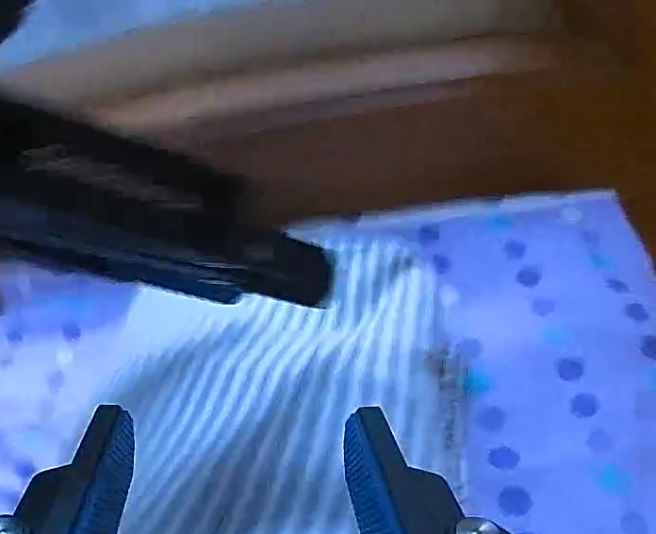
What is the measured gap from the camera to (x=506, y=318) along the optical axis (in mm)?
242

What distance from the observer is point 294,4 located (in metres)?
0.382

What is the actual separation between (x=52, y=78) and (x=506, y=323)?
37.3 cm

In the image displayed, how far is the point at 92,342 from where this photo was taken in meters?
0.279

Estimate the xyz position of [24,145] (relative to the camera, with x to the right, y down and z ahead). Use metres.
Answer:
(-0.050, -0.020, 0.086)

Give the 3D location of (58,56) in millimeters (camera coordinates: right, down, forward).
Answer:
(-204, -166, 397)

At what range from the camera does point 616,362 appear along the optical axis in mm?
212

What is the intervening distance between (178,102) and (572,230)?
0.809ft

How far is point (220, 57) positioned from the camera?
39.3cm

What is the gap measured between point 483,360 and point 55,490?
18.1cm

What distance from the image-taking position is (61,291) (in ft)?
1.047

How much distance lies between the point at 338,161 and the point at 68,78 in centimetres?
23.0

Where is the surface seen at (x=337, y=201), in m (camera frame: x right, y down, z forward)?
(0.006, -0.039, 0.347)

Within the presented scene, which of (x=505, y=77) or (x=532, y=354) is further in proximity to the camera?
(x=505, y=77)

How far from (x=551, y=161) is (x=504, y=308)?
136mm

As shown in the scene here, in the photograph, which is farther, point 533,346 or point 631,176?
point 631,176

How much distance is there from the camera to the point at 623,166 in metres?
0.335

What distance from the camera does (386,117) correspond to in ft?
1.070

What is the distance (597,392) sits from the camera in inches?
8.03

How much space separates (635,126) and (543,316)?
170mm
